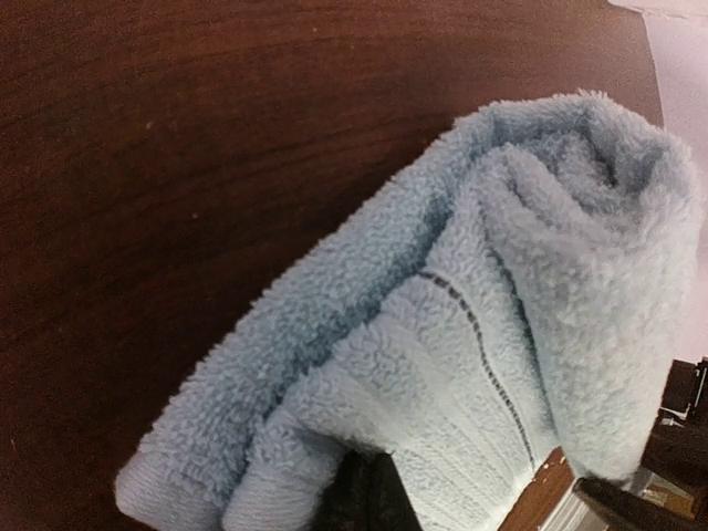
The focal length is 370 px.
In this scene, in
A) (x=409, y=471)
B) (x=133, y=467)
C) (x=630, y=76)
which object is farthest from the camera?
(x=630, y=76)

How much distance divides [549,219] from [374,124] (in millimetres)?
48

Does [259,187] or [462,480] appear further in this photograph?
[462,480]

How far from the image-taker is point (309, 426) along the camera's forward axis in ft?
0.226

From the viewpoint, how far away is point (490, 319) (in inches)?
3.26

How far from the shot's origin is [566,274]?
0.220 ft

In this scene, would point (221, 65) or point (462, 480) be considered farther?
point (462, 480)

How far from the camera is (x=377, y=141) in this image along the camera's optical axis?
0.089m

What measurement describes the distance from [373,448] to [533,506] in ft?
0.663

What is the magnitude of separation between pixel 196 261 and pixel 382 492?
6.2cm

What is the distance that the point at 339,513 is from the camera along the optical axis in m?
0.063

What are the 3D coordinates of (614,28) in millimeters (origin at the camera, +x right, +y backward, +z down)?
(205, -209, -202)

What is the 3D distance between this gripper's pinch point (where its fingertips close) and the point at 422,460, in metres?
0.016

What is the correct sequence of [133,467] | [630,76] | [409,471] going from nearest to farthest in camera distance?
[133,467]
[409,471]
[630,76]

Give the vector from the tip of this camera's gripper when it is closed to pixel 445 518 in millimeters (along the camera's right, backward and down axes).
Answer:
(28, -19, 33)

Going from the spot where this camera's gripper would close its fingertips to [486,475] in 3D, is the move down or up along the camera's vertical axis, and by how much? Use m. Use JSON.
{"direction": "down", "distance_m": 0.018}

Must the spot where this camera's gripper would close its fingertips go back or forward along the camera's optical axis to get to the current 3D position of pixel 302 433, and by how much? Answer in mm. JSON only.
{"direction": "back", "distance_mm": 25}

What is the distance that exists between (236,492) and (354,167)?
0.076 meters

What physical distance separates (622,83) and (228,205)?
0.998 ft

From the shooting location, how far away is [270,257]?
0.077 m

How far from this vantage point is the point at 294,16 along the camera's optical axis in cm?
7.1

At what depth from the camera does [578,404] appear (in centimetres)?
8.2

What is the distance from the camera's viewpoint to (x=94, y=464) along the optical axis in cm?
5.7

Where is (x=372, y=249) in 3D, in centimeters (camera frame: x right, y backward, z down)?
(0.2, -7.9, -0.6)

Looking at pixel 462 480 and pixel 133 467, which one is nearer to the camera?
pixel 133 467

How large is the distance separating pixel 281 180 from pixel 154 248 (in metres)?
0.030

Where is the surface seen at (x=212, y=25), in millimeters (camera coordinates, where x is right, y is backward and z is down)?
(-31, -61, -52)
